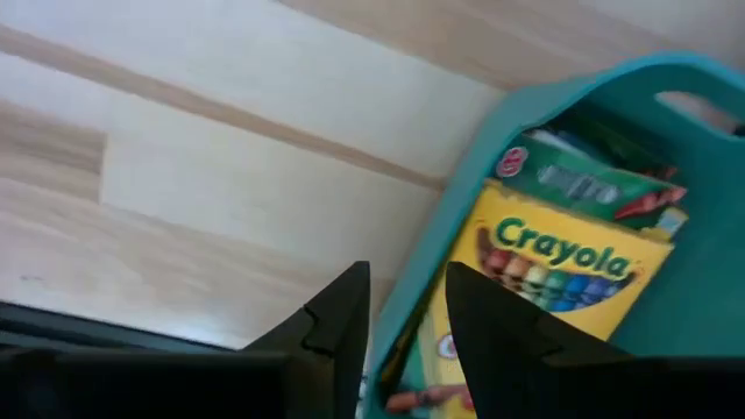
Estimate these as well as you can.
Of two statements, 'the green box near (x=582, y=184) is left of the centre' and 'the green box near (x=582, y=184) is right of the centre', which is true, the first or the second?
the second
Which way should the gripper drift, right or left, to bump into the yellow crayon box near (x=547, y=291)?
right
